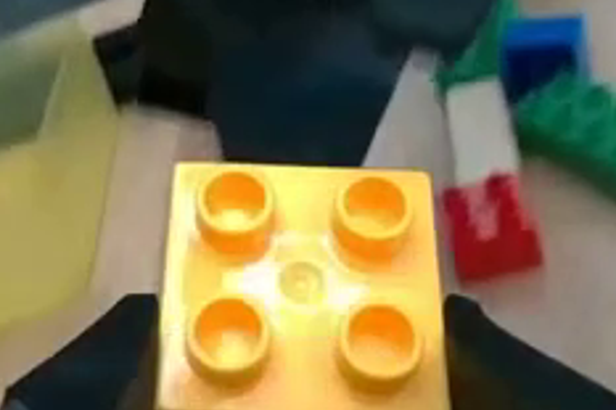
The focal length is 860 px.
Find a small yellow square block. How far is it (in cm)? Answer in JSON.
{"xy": [302, 318], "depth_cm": 9.4}
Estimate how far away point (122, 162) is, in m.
0.472
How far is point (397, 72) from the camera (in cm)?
17.7
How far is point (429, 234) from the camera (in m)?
0.100
